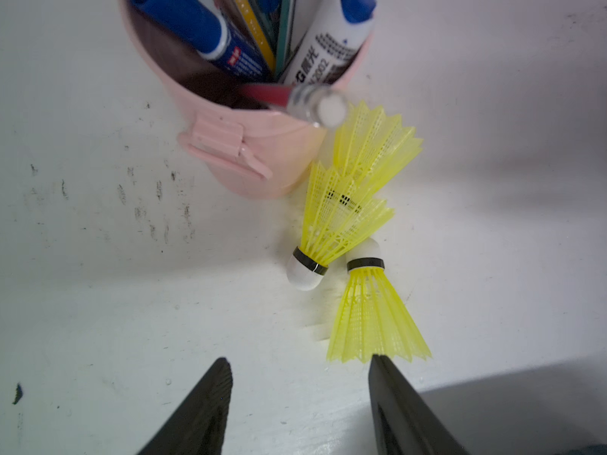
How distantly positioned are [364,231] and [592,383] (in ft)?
0.76

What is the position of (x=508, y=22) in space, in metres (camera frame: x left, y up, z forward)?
(-0.205, 0.191, 0.250)

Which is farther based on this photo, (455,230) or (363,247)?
(455,230)

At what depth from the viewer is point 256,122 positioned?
0.312ft

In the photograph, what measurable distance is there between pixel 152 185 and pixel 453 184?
24.2 centimetres

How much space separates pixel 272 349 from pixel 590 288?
0.28 meters

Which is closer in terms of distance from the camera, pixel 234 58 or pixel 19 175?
pixel 234 58

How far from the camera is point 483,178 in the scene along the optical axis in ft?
0.73

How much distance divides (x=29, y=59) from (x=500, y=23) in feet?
1.35

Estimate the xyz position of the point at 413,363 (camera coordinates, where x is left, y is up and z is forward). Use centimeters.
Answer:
(-8.3, -9.6, 19.4)

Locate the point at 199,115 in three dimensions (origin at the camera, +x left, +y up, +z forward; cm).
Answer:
(3.8, 3.8, 9.2)

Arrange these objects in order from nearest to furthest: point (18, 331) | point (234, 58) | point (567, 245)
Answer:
point (234, 58), point (18, 331), point (567, 245)

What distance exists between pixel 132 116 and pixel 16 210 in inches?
3.84

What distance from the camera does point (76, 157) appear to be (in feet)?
0.61

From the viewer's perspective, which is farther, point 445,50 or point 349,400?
point 445,50

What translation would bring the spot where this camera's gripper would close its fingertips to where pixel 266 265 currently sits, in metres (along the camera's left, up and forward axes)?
(0.028, 0.023, 0.095)

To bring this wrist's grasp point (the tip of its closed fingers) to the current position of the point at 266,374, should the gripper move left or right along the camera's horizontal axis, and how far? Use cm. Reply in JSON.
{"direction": "left", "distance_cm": 2.6}

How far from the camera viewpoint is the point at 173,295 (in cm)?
18.1

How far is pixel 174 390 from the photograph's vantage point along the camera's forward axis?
173mm

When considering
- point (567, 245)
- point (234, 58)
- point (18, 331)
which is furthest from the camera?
point (567, 245)

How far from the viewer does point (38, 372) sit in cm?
16.5

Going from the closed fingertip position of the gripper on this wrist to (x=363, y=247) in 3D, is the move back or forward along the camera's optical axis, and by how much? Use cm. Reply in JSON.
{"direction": "forward", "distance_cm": 8.5}

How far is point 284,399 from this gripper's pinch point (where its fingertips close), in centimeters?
10.7

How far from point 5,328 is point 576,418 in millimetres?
420

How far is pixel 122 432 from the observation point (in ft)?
0.55

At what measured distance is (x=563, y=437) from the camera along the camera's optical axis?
0.20 metres

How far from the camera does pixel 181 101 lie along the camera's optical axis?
0.10 meters
